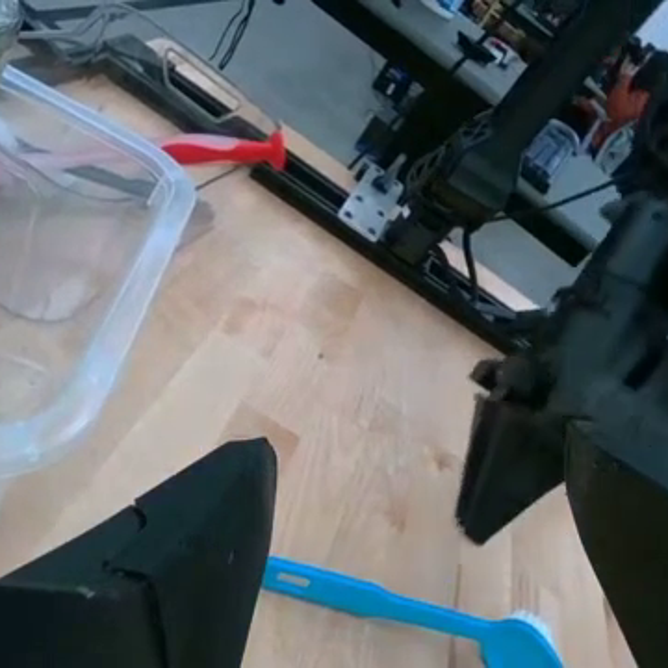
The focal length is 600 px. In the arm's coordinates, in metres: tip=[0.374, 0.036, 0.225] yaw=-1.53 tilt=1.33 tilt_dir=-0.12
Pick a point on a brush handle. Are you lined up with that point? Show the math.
Brush handle: pixel (323, 587)
Going straight down, the gripper lands: below the image
Gap right in the image ≈ 0.097 m
Gap up in the image ≈ 0.110 m
Image right, in the arm's axes = (cos(yaw), sin(yaw)) = (cos(-1.53), sin(-1.53)) = (0.041, -0.999)
Image up, in the arm's axes = (-sin(yaw), cos(yaw)) = (0.999, 0.041)
Move = gap right · image right + gap up · image up = 0.097 · (0.041, -0.999) + 0.110 · (0.999, 0.041) = (0.114, -0.092) m
New position = tip + move = (0.374, 0.036) + (0.114, -0.092) = (0.488, -0.056) m
Distance to move = √(0.114² + (-0.092)²) = 0.146 m
Lined up (within 0.02 m)? 0.146 ≥ 0.02, so no
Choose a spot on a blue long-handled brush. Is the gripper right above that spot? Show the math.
Blue long-handled brush: pixel (513, 639)
Going straight down, the gripper lands: below the image
Gap right in the image ≈ 0.221 m
Gap up in the image ≈ 0.107 m
Image right, in the arm's axes = (cos(yaw), sin(yaw)) = (cos(-1.53), sin(-1.53)) = (0.041, -0.999)
Image up, in the arm's axes = (-sin(yaw), cos(yaw)) = (0.999, 0.041)
Move = gap right · image right + gap up · image up = 0.221 · (0.041, -0.999) + 0.107 · (0.999, 0.041) = (0.116, -0.216) m
New position = tip + move = (0.374, 0.036) + (0.116, -0.216) = (0.490, -0.180) m
Distance to move = √(0.116² + (-0.216)²) = 0.245 m
Lined up (within 0.02 m)? 0.245 ≥ 0.02, so no
